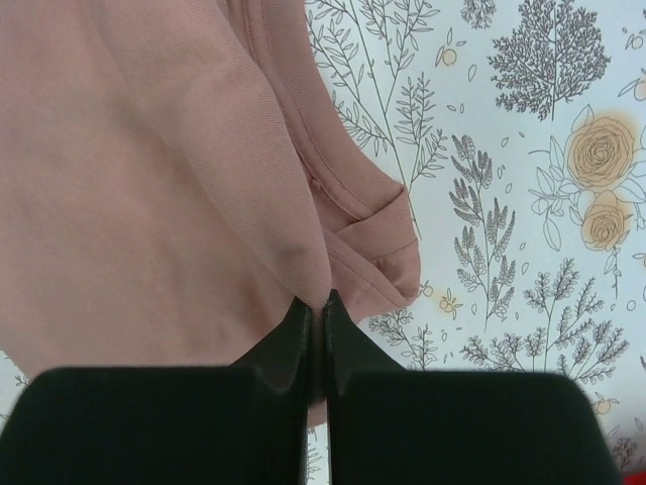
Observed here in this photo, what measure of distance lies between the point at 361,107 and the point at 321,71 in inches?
1.04

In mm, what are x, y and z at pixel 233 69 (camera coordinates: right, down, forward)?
(-29, -58, 128)

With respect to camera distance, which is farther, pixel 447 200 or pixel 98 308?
pixel 447 200

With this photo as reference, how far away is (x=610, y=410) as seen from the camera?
25.2 cm

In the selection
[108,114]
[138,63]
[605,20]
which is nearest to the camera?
[138,63]

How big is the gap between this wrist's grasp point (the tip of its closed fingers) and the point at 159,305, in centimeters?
8.3

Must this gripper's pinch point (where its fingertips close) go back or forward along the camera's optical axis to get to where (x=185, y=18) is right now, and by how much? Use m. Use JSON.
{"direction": "back", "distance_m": 0.026}

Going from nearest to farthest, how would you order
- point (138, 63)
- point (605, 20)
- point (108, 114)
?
point (138, 63), point (108, 114), point (605, 20)

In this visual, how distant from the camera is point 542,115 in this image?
0.207 metres

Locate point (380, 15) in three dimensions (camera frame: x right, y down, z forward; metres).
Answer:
(0.027, -0.112, 0.191)

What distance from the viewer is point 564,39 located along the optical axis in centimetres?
20.0

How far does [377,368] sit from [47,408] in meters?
0.058

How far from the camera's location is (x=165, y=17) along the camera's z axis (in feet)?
0.403

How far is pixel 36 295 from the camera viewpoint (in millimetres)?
178

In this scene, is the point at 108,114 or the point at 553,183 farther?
the point at 553,183

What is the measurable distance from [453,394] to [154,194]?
0.555 feet

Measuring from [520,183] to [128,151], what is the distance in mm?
196

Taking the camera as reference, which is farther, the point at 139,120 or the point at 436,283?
the point at 436,283

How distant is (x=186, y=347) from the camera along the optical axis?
18.8cm

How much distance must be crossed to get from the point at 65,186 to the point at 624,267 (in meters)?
0.298

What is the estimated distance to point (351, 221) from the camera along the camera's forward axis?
19.9cm

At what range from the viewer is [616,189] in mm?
219

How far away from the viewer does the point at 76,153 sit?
6.65 inches

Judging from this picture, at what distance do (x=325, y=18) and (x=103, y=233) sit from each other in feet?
0.474

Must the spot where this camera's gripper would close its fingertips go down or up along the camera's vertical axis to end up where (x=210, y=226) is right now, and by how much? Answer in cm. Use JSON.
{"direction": "up", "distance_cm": 2.8}

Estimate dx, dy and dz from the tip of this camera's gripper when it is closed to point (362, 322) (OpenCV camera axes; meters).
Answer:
(0.024, 0.024, 0.076)

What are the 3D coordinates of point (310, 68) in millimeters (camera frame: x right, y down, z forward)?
(-6, -84, 185)
